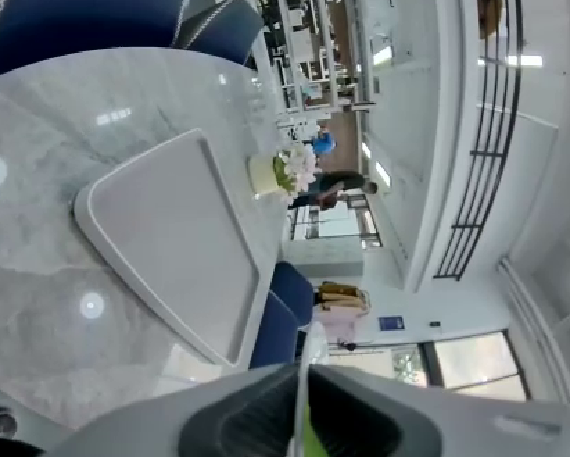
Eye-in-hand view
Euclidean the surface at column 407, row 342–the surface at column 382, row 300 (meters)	1.01
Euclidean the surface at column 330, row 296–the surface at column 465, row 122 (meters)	3.48
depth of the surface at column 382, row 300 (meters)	4.01
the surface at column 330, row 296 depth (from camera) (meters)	3.72
